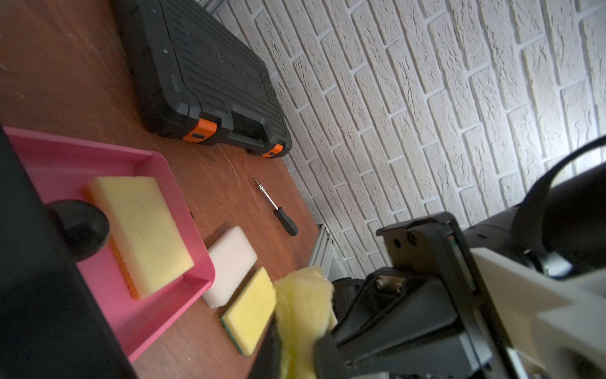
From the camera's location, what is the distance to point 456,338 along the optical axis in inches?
4.41

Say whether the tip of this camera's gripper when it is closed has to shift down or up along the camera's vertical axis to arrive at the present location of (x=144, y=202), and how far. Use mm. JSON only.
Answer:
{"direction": "up", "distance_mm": 43}

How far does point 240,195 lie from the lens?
450mm

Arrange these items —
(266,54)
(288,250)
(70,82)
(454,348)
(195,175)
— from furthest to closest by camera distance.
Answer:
(266,54) > (288,250) > (195,175) > (70,82) > (454,348)

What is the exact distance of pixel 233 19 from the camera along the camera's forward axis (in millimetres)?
615

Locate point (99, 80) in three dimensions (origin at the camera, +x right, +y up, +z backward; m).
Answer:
(-0.268, 0.145, -0.286)

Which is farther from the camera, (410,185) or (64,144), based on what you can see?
(410,185)

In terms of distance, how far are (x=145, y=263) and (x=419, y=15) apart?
0.69 meters

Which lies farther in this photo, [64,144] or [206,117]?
[206,117]

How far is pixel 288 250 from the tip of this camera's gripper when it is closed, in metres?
0.45

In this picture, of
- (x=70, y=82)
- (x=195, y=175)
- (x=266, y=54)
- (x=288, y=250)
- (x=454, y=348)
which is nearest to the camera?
(x=454, y=348)

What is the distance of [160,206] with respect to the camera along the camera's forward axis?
0.823 ft

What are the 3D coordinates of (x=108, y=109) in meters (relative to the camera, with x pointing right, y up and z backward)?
(-0.254, 0.107, -0.283)

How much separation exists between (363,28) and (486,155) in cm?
44.1

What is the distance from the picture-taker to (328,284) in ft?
0.29

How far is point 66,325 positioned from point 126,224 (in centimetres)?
16.2

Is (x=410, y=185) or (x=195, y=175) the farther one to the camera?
(x=410, y=185)

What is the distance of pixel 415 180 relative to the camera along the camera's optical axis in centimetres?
62.8

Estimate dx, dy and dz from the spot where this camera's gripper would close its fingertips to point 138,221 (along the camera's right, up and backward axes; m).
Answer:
(-0.167, 0.025, -0.127)

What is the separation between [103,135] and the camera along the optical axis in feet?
0.88

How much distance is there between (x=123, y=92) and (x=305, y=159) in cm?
49.1

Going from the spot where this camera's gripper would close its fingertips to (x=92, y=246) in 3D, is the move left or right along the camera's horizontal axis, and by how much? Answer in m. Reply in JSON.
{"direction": "left", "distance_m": 0.105}

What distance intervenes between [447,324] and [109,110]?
41.3cm

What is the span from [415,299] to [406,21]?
2.038 feet

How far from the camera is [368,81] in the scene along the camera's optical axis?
1.888 feet

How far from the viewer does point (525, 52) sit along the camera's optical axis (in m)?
0.46

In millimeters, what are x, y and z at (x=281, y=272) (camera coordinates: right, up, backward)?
(-38, -163, -482)
